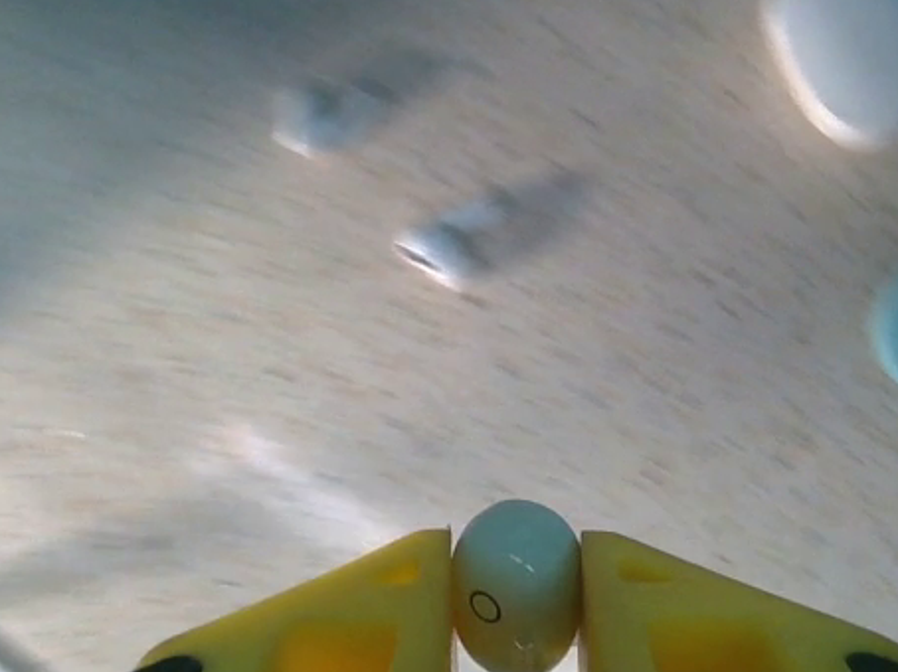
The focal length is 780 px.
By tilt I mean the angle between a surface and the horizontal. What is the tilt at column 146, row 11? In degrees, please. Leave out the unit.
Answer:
0
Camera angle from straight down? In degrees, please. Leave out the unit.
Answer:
16
